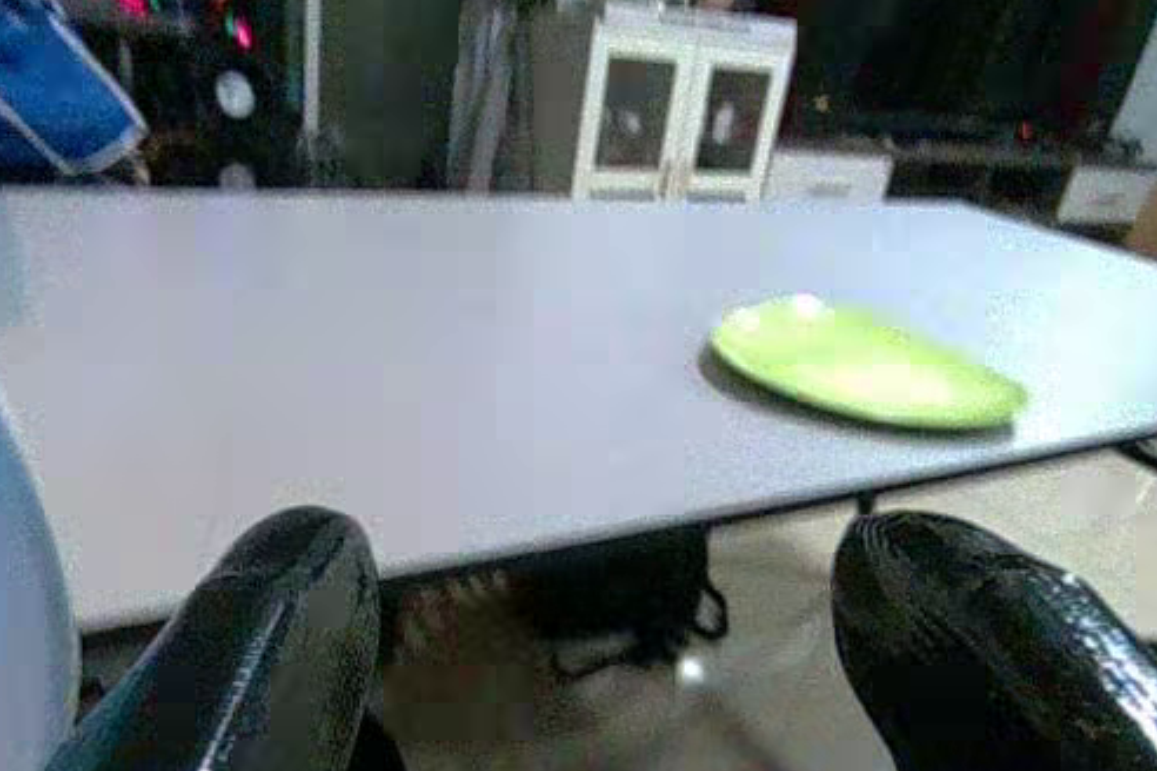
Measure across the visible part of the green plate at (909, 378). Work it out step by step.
Real size ≈ 20.1 cm
Edges: (719, 324), (1022, 411)
Apparent size = √((1022 − 719)² + (411 − 324)²) = 315 px
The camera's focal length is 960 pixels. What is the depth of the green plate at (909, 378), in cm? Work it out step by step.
Depth = focal length × real size / apparent size = 960 × 20.1 / 315 = 61.3 cm
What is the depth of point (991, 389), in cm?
63.0
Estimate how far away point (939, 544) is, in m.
0.085
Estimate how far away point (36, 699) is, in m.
0.140
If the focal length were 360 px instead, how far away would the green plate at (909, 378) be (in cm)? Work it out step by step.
Depth = focal length × real size / apparent size = 360 × 20.1 / 315 = 23.0 cm
